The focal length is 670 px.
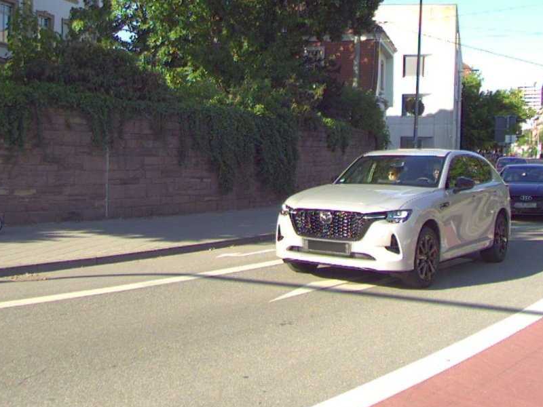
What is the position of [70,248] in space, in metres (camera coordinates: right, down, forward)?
(-3.08, 0.67, 10.03)

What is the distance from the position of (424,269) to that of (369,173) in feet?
9.12

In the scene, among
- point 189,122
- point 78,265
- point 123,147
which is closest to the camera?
point 78,265

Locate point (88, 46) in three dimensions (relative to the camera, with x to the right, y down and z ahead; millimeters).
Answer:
(-3882, -3216, 13789)

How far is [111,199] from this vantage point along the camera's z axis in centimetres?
1389

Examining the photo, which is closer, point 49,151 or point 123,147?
point 49,151

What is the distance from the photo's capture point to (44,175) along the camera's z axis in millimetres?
12690

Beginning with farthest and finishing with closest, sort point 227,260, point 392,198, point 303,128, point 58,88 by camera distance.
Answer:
1. point 303,128
2. point 58,88
3. point 227,260
4. point 392,198

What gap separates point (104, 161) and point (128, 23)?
1650cm

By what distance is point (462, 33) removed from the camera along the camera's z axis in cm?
7144

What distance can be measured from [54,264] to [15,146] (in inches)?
156

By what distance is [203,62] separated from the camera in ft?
74.1

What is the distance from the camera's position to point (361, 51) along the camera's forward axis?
38663 mm

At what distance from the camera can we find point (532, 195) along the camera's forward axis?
17.9 m

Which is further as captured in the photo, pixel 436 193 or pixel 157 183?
pixel 157 183

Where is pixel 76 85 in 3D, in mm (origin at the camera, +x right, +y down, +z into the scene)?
(-4052, -2353, 13495)

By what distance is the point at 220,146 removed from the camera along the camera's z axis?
16216 millimetres

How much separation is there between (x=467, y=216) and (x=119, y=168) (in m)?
7.37

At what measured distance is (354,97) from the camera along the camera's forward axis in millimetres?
31801

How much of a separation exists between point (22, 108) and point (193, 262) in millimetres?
4886

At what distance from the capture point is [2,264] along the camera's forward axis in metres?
8.60

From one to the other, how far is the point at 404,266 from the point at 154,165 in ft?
25.9

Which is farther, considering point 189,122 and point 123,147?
point 189,122
